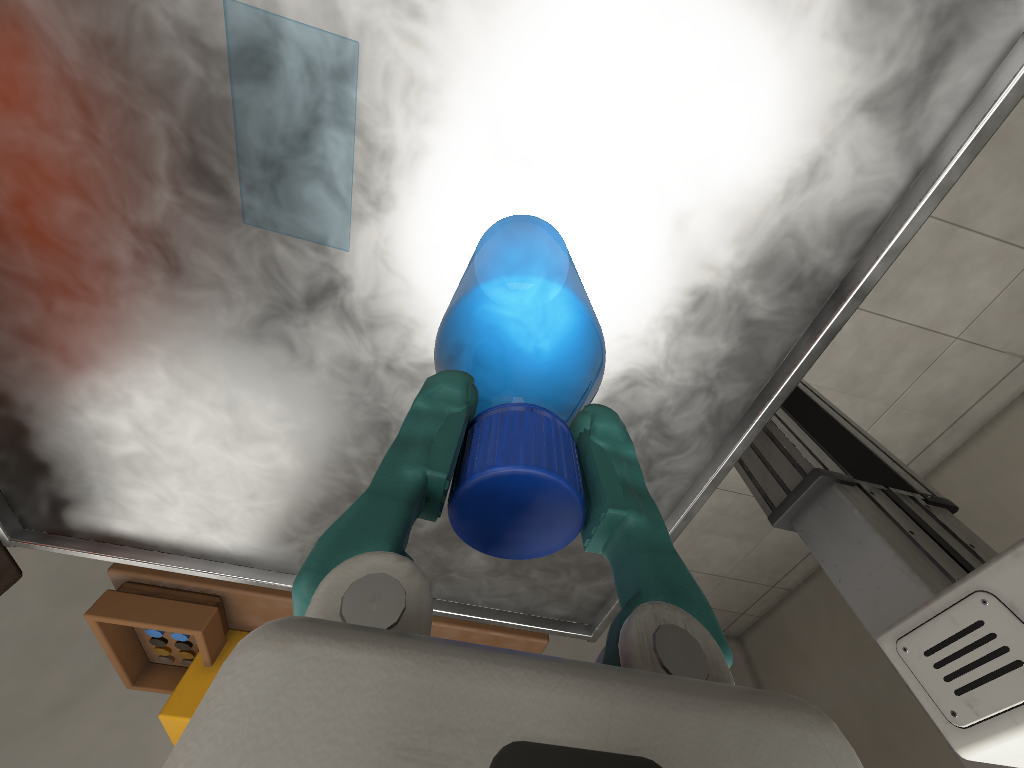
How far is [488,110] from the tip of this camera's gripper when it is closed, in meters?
0.349

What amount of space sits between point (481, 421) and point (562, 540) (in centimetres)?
3.7

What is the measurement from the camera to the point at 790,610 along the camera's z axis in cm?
216.7

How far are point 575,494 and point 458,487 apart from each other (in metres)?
0.027

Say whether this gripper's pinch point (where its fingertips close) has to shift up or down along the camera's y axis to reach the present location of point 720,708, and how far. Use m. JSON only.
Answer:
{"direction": "down", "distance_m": 0.026}

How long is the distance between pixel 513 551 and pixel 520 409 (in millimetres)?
37

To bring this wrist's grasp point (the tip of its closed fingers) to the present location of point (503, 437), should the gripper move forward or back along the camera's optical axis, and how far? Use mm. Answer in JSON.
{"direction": "back", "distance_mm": 28}

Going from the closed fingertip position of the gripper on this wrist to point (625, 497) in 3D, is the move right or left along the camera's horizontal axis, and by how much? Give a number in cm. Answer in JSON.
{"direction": "right", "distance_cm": 2.4}

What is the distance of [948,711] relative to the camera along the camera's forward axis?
0.884 ft

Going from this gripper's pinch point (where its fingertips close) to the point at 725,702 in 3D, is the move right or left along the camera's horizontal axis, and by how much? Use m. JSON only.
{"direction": "right", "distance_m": 0.022}

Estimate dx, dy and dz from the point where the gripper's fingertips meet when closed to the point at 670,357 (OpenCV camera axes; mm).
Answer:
(194, -44, 359)

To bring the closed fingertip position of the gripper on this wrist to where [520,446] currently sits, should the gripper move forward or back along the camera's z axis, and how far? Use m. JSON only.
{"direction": "back", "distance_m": 0.032}

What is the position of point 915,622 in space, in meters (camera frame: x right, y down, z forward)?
(0.312, 0.184, 0.299)

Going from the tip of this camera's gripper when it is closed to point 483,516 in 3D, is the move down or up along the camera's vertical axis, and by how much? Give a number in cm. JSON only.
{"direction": "down", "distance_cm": 2.1}

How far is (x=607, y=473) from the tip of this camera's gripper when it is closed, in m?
0.034

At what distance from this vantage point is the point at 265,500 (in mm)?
636

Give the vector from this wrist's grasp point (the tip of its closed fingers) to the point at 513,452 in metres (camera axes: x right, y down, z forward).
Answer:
(-0.003, 0.005, -0.033)

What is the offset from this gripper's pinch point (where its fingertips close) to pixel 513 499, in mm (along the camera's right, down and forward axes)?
(-3, 16, -32)

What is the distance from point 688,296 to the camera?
44.0 cm

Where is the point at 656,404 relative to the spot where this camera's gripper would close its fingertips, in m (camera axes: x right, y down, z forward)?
(0.191, 0.017, 0.397)
